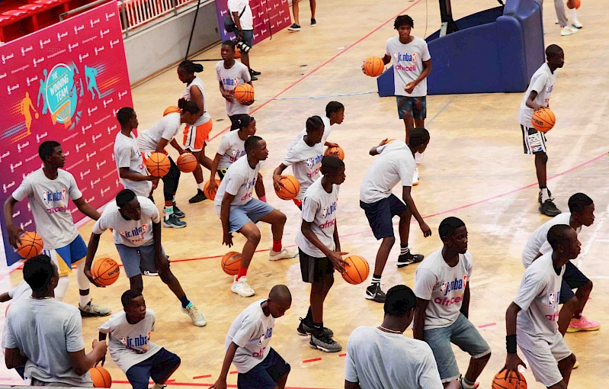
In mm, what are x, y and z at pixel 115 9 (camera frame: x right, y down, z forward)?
(-2569, -2512, 11689)

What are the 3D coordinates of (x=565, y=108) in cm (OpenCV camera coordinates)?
(409, -135, 1351)

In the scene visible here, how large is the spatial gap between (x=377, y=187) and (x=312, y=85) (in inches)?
342

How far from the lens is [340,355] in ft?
24.6

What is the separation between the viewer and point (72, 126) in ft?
36.2

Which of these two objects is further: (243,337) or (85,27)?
(85,27)

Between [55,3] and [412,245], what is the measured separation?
36.9ft

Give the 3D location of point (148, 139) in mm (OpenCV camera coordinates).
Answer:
(-1896, -661, 10438)

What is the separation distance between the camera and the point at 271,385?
6.21 m

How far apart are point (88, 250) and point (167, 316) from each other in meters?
1.24

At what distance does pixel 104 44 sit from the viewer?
38.0 ft

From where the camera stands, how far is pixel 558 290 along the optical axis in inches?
233

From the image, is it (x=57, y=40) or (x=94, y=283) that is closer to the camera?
(x=94, y=283)

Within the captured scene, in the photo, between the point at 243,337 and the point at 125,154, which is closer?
the point at 243,337

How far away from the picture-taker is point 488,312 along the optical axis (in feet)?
25.8

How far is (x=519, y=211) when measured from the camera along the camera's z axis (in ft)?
32.9

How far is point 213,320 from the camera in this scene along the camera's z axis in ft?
27.4

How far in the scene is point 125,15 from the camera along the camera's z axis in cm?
1786

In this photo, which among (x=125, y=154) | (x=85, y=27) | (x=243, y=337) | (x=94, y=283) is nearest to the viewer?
(x=243, y=337)

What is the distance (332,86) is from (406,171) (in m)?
8.56

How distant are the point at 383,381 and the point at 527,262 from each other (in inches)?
86.3

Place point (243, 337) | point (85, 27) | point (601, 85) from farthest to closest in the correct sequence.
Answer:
point (601, 85) > point (85, 27) > point (243, 337)

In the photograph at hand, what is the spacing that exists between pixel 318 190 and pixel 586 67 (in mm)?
9933
